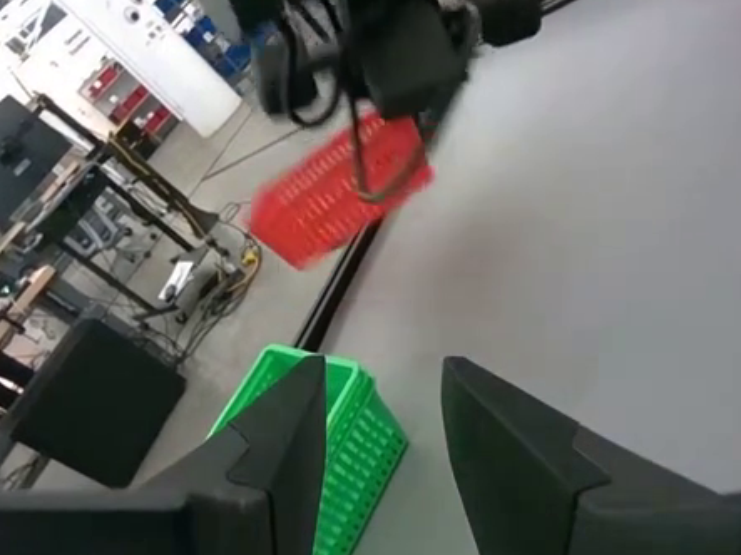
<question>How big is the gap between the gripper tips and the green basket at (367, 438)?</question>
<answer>About 225 millimetres</answer>
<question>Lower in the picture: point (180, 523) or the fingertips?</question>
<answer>Point (180, 523)</answer>
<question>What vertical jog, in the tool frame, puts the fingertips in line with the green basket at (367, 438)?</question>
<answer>Down 141 millimetres</answer>
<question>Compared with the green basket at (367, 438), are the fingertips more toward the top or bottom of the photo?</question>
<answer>Top</answer>
